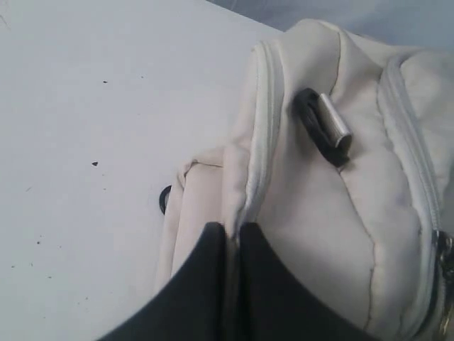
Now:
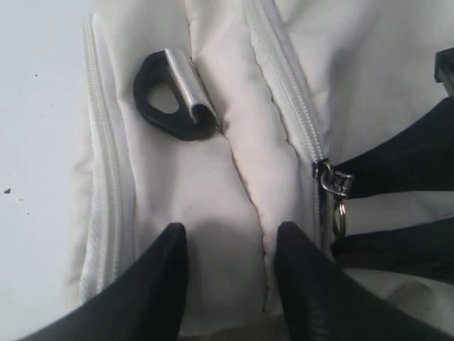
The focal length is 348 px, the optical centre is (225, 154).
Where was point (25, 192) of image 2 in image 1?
[105, 170]
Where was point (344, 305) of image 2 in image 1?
on the gripper
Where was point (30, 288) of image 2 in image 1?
[86, 252]
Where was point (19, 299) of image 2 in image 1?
[76, 257]
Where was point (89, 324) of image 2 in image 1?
on the gripper
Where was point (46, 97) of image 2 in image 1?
[141, 98]
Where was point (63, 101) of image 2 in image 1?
[153, 107]
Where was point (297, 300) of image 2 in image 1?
on the gripper
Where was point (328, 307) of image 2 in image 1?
on the gripper
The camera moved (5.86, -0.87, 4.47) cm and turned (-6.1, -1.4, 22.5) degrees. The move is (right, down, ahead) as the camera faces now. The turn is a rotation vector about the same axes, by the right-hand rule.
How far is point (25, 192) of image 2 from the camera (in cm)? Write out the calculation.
Match in image 1: (105, 170)
Lens distortion: small
Without the rotation = (105, 170) rotated by (6.1, 1.4, -22.5) degrees = (123, 176)
Shift in x = 123 − 25 = 98 px
Pixels from centre = 123 − 225 = -102 px
Depth = (focal length × move right − pixels from centre × move ahead) ÷ shift = (348 × 5.86 − (-102) × 4.47) ÷ 98 = (2039.28 − (-455.94)) ÷ 98 = 2495.22 ÷ 98 = 25.5 cm
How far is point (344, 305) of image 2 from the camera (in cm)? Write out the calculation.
Match in image 1: it moves with the camera, so can't triangulate
Depth ≈ 7.0 cm
